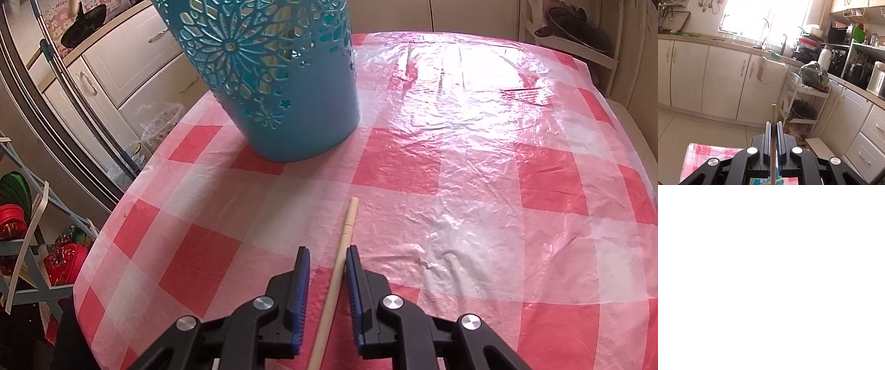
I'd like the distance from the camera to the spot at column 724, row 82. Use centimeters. around 106.0 centimeters
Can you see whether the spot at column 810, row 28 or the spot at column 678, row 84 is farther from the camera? the spot at column 810, row 28
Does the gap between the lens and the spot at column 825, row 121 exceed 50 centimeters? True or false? true
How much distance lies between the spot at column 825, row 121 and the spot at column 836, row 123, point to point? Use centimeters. around 13.9 centimeters
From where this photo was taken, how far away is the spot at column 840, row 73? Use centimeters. around 119.9 centimeters
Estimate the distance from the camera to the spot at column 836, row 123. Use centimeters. around 94.5 centimeters
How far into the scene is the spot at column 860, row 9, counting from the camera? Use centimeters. around 91.9 centimeters
